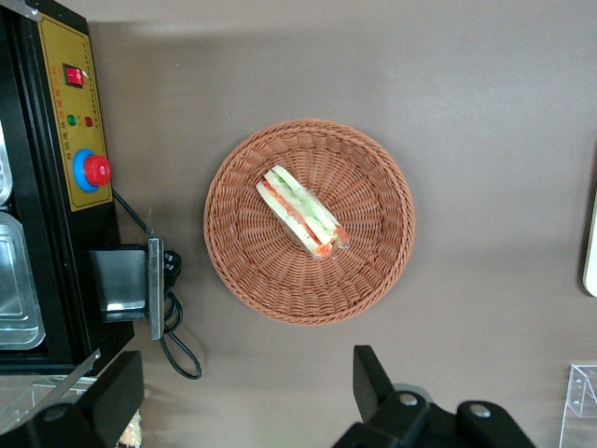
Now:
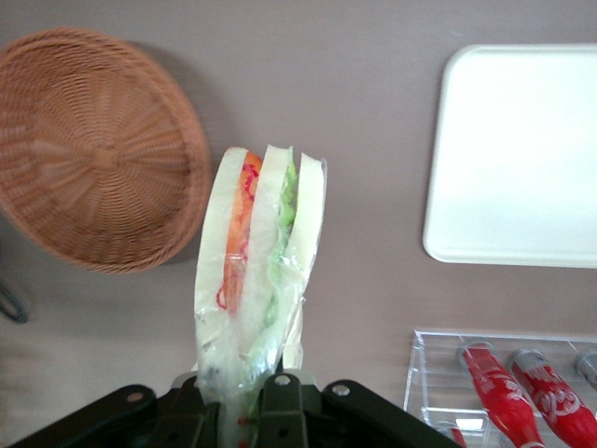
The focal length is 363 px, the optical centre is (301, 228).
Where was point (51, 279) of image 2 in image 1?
[228, 334]
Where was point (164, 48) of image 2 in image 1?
[366, 128]
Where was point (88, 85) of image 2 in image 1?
[301, 160]
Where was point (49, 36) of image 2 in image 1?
[293, 125]
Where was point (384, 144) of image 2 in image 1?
[549, 199]
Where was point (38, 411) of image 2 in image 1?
out of view
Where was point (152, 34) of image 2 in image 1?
[357, 117]
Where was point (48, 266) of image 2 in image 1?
[227, 321]
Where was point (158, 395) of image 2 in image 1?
[316, 444]
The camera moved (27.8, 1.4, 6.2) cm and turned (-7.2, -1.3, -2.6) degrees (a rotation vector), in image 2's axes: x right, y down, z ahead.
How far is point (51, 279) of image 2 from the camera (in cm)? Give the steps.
Match in image 1: (228, 334)
Lens distortion: small
Corrected for the turn = (228, 334) rotated by (7.2, 1.3, 2.6) degrees = (235, 283)
Disparity in x = 235 - 51 = 184 px
Pixels from centre = 235 - 301 = -66 px
Depth = (focal length * move right - pixels from centre * move ahead) / disparity = (363 * 27.8 - (-66) * 6.2) / 184 = (10091.4 - (-409.2)) / 184 = 10500.6 / 184 = 57.1 cm
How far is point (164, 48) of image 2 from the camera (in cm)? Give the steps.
Match in image 1: (366, 128)
Lens distortion: small
Corrected for the turn = (366, 128) rotated by (7.2, 1.3, 2.6) degrees = (383, 80)
Disparity in x = 383 - 164 = 219 px
Pixels from centre = 383 - 301 = 82 px
Depth = (focal length * move right - pixels from centre * move ahead) / disparity = (363 * 27.8 - 82 * 6.2) / 219 = (10091.4 - 508.4) / 219 = 9583 / 219 = 43.8 cm
